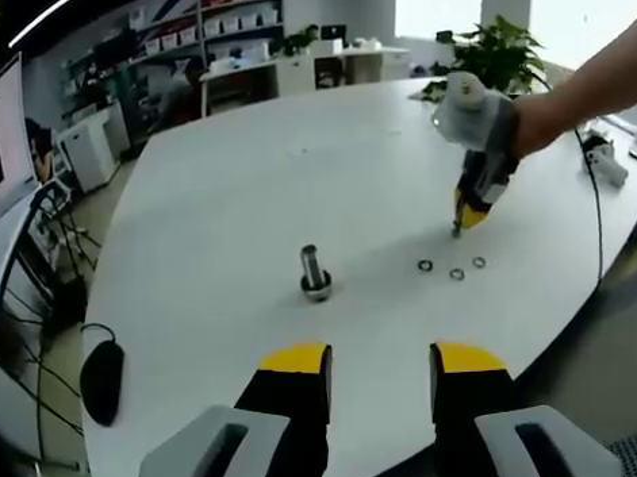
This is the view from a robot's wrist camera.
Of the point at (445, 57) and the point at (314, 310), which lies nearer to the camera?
the point at (314, 310)
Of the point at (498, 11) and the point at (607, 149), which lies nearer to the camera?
the point at (607, 149)
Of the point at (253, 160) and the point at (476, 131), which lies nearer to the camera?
the point at (476, 131)
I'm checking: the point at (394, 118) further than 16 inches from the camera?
yes
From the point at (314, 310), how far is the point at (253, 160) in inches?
17.0 inches
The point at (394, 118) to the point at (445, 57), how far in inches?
118.2 inches
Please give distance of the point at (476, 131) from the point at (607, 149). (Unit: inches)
25.9 inches
